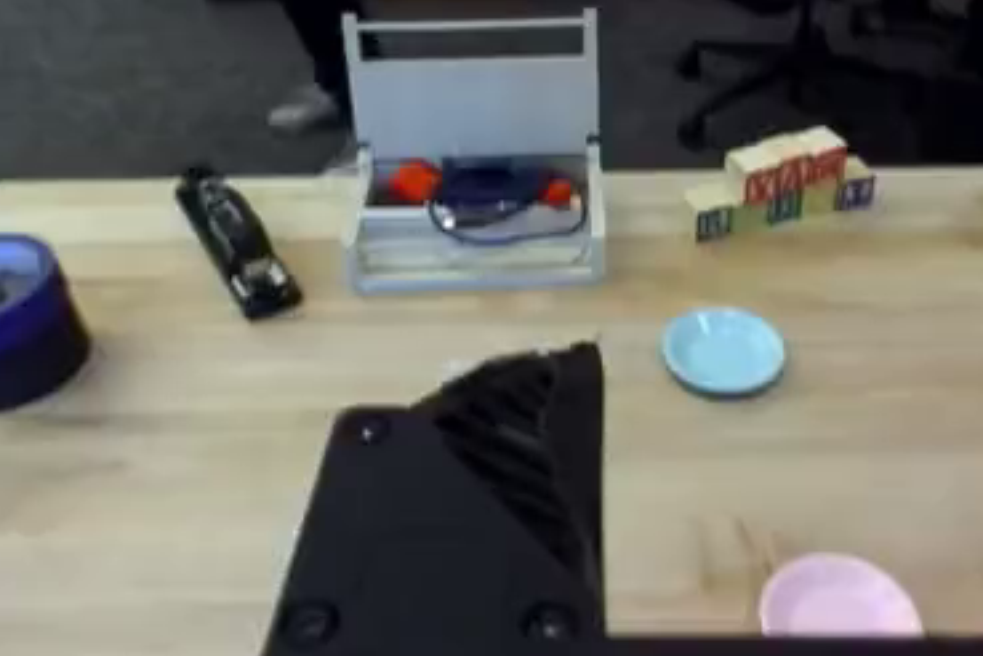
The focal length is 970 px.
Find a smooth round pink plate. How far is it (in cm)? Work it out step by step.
Pixel: (829, 596)
Edges: (763, 594), (907, 594)
Apparent size = 907 - 763 = 144 px
Actual size ≈ 7.3 cm
Depth = focal length · actual size / apparent size = 970 · 7.3 / 144 = 49.2 cm
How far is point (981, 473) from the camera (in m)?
0.568
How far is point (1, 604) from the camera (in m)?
0.503
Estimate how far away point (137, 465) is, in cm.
57.4
